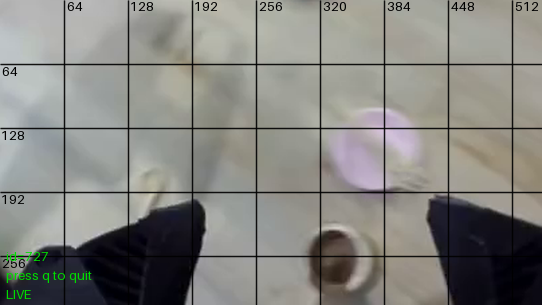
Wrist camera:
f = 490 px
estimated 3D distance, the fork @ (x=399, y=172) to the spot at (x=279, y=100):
0.143 m
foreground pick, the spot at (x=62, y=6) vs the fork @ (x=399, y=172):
the fork @ (x=399, y=172)
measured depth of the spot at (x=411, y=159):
0.436 m
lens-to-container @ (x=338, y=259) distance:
0.396 m
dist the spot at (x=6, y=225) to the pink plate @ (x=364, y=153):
0.390 m
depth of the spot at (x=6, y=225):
0.549 m
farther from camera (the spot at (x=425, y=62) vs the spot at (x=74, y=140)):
the spot at (x=74, y=140)
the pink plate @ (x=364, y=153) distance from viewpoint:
0.457 m
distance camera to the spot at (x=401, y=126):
0.449 m
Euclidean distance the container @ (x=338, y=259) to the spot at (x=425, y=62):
0.211 m
